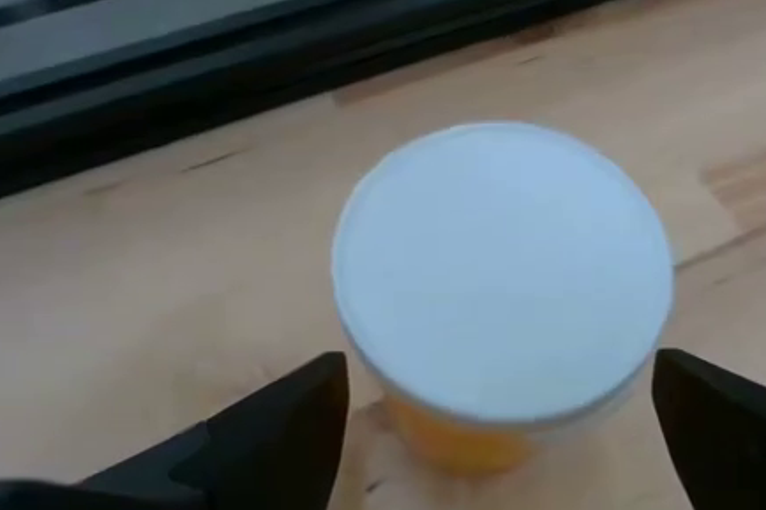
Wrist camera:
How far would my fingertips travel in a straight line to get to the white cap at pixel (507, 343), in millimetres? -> 24
